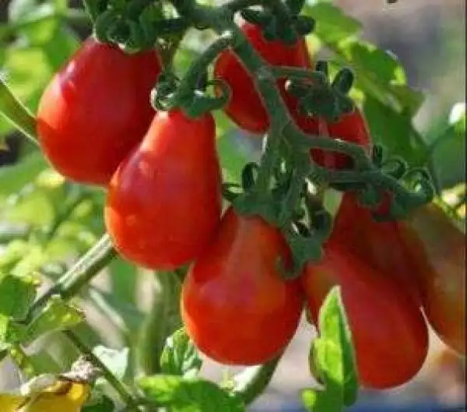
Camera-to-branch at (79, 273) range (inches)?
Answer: ~29.8 in
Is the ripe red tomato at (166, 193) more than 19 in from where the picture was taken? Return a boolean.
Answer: True
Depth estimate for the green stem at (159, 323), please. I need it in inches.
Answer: ~36.2 in
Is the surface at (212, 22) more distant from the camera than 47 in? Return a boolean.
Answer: False
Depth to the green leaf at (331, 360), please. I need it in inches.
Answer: ~25.9 in
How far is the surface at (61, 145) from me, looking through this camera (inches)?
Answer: ~28.4 in
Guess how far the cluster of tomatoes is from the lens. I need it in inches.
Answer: ~27.8 in
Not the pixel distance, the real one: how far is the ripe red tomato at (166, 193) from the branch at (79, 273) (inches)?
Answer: ~2.8 in
